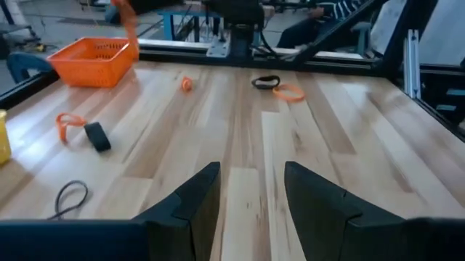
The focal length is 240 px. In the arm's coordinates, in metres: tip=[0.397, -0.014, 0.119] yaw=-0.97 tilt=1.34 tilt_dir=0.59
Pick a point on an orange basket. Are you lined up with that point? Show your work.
Orange basket: pixel (91, 64)
Spot straight below the gripper: below the picture
Offset right in the picture ≈ -0.264 m
Offset up in the picture ≈ 0.333 m
Picture right, in the arm's axes = (cos(yaw), sin(yaw)) = (cos(-0.97), sin(-0.97)) = (0.565, -0.825)
Picture up, in the arm's axes = (-sin(yaw), cos(yaw)) = (0.825, 0.565)
Move = offset right × picture right + offset up × picture up = -0.264 × (0.565, -0.825) + 0.333 × (0.825, 0.565) = (0.126, 0.406) m
New position = tip + move = (0.397, -0.014) + (0.126, 0.406) = (0.523, 0.392) m
Distance to move = √(0.126² + 0.406²) = 0.425 m
Lined up (within 0.02 m)? 0.425 ≥ 0.02, so no
